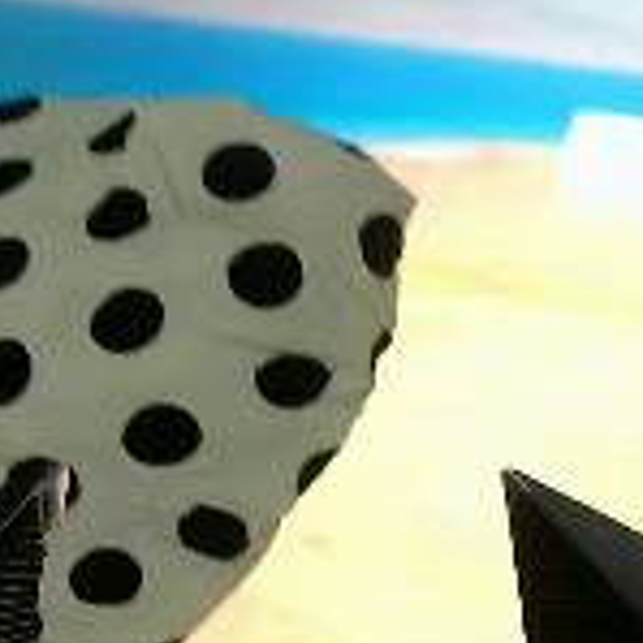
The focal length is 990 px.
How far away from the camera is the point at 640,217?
43.4 cm

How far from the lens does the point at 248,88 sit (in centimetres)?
49.3

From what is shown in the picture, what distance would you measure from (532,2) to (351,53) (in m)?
0.085

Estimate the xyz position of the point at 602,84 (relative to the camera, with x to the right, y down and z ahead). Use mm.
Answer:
(123, -104, 451)

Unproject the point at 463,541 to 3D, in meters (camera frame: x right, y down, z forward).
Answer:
(0.060, 0.093, 0.415)

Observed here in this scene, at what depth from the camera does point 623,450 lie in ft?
1.346

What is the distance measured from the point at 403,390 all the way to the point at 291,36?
7.36 inches

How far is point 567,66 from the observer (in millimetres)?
456

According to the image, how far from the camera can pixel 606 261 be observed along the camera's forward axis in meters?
0.432

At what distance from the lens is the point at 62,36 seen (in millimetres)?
528

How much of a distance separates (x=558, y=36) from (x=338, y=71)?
0.101m

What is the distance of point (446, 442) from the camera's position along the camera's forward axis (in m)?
0.427

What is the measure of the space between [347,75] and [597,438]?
0.676 feet

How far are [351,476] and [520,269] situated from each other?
0.383 ft

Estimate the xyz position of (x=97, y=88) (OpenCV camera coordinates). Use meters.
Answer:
(-0.116, -0.120, 0.515)

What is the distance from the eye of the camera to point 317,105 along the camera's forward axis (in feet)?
1.578

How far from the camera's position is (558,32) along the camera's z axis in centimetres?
46.0

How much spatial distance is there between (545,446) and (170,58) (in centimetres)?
26.8
